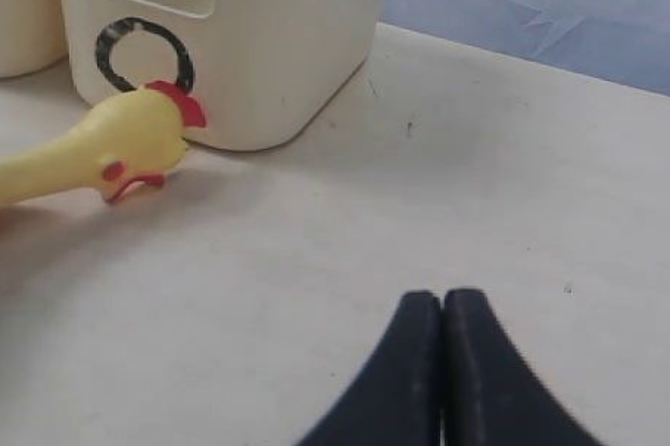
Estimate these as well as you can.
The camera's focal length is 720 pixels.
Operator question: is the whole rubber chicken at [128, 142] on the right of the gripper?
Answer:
no
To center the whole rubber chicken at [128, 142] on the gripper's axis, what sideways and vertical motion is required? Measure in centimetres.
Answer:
16.1 centimetres to the left / 5.8 centimetres down
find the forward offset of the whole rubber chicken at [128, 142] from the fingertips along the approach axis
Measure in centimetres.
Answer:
approximately 25.9 centimetres
